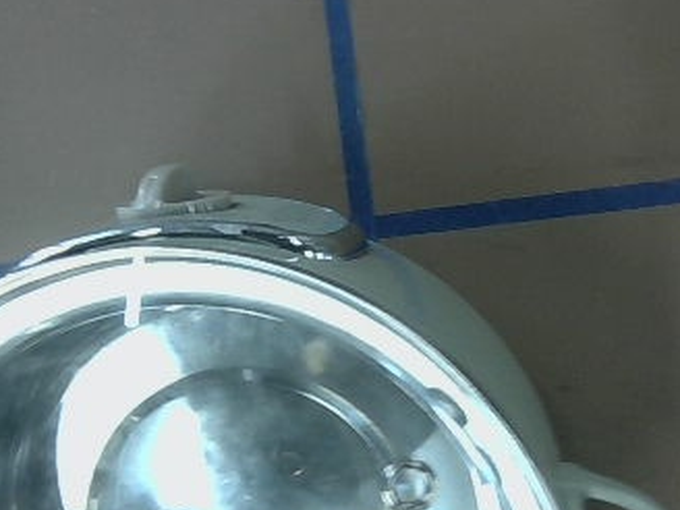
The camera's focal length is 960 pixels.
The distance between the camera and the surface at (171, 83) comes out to 42.0 cm.
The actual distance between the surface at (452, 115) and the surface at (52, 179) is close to 17.7 cm.
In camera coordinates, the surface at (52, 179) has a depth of 43.0 cm.
